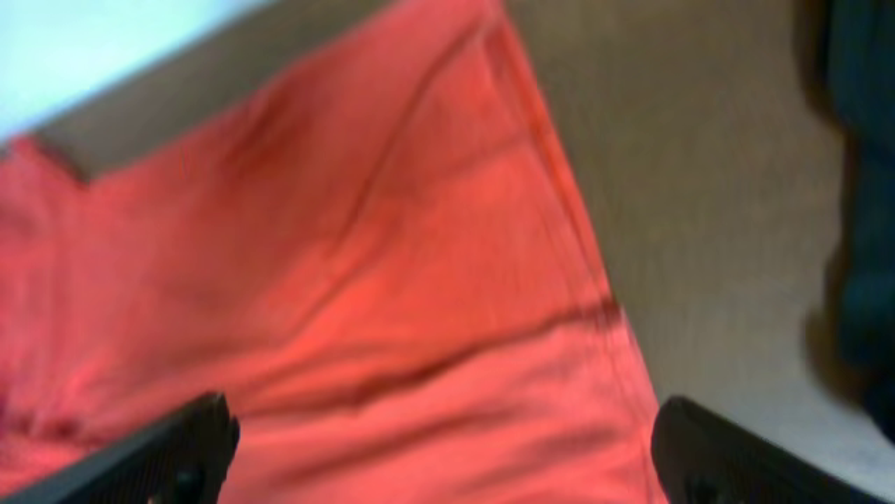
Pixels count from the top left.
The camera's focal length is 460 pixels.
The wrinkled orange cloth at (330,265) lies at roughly 13.3 in from the camera.
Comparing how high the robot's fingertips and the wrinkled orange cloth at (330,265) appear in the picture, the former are lower.
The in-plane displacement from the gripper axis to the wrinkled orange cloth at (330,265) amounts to 3.4 in to the left and 3.1 in down.
